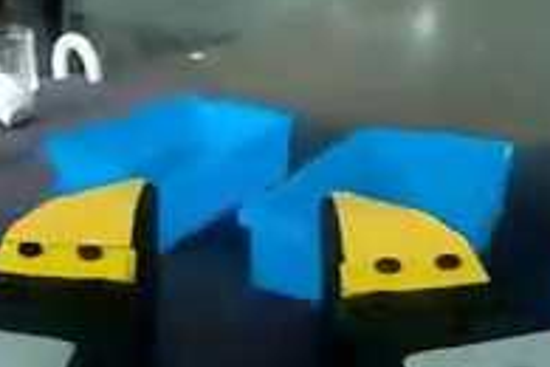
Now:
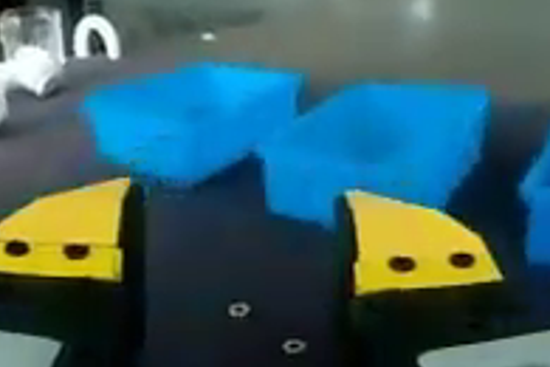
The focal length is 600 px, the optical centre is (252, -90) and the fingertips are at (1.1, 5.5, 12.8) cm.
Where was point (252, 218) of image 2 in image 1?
[237, 293]
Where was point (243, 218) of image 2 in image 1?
[225, 296]
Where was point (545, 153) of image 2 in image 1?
out of view
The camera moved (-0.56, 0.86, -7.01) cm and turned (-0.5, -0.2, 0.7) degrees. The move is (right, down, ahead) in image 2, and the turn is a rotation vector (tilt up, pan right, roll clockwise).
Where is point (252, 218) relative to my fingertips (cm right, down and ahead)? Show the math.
Match in image 1: (237, 293)
Lens distortion: too large to triangulate
Depth by eye: about 35.0 cm
Right of the camera: about 0.0 cm
Down from the camera: about 19.8 cm
Offset = (right, down, depth) - fingertips = (0.0, 19.8, 35.0) - (1.1, 5.5, 12.8) = (-1.1, 14.3, 22.2) cm
Would closing now pinch that exact spot? no
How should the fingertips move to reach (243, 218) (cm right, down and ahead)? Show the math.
Match in image 1: (225, 296)
Lens distortion: too large to triangulate
Depth by eye: about 35.0 cm
Right of the camera: about -0.5 cm
Down from the camera: about 19.8 cm
Offset = (right, down, depth) - fingertips = (-0.5, 19.8, 35.0) - (1.1, 5.5, 12.8) = (-1.6, 14.3, 22.2) cm
Would closing now pinch that exact spot? no
